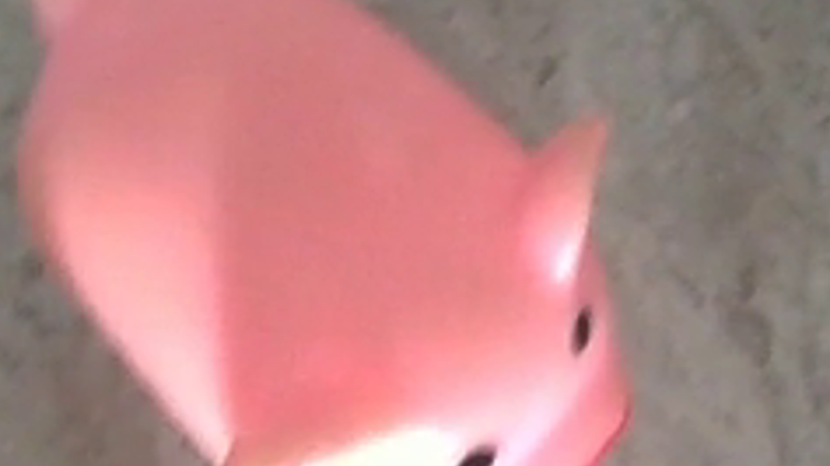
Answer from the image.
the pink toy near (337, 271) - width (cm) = 4.4
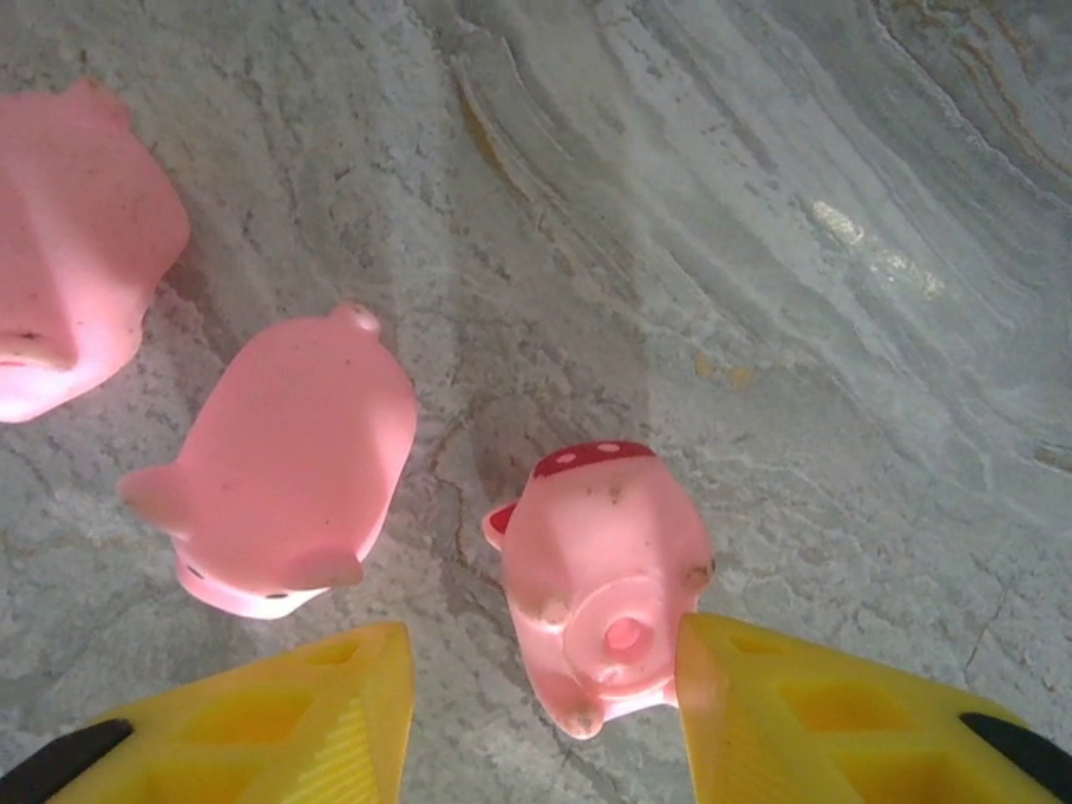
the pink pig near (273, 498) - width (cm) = 3.1
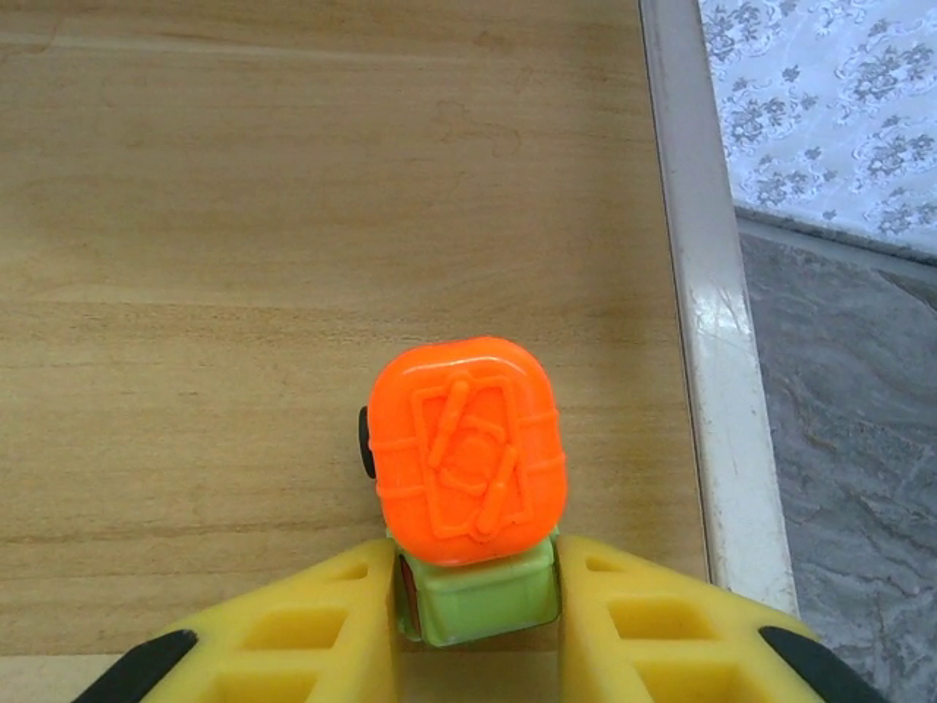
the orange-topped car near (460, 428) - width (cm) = 2.5
